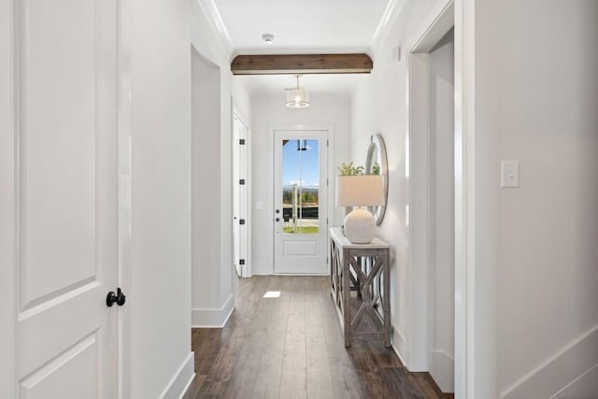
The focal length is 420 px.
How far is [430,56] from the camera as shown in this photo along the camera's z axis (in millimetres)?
2816

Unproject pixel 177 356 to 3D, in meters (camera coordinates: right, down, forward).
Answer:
(-0.72, 0.92, 2.46)

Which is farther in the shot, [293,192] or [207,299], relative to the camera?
[293,192]

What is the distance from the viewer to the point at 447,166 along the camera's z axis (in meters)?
2.81

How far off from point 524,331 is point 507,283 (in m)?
0.23

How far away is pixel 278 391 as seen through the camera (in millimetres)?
2551

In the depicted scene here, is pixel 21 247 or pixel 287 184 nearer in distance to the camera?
pixel 21 247

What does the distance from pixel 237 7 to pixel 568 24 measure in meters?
2.32

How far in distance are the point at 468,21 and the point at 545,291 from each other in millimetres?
1229

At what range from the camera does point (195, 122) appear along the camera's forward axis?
149 inches

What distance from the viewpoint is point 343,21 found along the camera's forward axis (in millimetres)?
3586

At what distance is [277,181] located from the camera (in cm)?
629

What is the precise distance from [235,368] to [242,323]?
102cm

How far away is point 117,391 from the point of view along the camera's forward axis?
164cm

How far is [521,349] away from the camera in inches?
72.4

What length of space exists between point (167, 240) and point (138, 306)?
0.49m

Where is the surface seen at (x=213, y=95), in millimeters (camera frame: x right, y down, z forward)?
(-777, -942, 3793)

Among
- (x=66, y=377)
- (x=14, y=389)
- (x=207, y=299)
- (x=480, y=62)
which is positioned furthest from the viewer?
(x=207, y=299)

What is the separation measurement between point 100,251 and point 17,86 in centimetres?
66

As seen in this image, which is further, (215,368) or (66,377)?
(215,368)

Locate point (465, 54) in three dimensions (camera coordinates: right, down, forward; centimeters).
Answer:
(75, -65, 187)

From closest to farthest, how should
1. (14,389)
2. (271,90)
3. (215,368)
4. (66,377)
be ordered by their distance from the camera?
(14,389)
(66,377)
(215,368)
(271,90)

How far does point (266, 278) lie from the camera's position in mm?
5980
